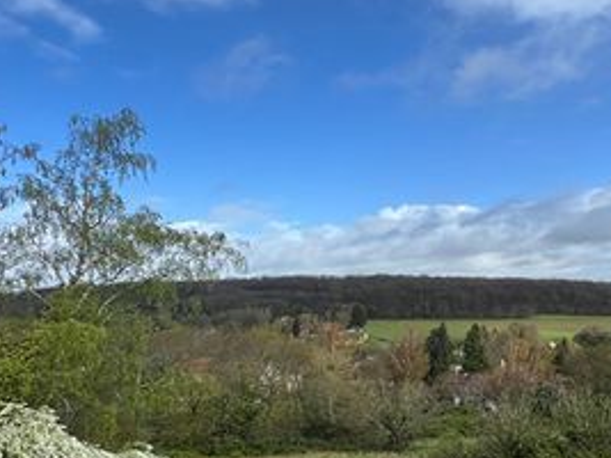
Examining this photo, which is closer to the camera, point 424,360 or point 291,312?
point 424,360

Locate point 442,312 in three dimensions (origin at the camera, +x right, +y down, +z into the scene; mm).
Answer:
(9954, 6043, 51288)

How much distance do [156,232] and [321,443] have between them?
362 inches

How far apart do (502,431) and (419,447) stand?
8.45 meters

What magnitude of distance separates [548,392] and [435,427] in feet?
17.0

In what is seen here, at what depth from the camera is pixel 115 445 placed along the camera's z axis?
16786mm

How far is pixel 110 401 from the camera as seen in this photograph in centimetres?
1679

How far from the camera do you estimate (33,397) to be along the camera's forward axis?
589 inches

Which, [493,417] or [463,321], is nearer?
[493,417]

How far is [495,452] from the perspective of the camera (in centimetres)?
1165

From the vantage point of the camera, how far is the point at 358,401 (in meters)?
23.3

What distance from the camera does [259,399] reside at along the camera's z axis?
2444 centimetres

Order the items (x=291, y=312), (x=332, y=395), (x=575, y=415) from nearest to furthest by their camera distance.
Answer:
(x=575, y=415) → (x=332, y=395) → (x=291, y=312)

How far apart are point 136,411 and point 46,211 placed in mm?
5531

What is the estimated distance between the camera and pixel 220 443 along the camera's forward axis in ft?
77.2

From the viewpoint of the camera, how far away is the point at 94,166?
64.0 feet

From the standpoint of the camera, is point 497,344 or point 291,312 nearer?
point 497,344

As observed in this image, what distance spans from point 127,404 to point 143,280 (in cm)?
314

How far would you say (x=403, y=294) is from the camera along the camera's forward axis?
5483 centimetres

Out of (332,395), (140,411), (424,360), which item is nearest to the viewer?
(140,411)

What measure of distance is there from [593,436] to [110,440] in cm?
995

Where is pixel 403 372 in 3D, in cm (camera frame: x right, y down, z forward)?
(451, 647, 3231)

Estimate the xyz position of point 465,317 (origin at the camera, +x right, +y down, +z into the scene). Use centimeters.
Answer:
(1137, 626, 5011)
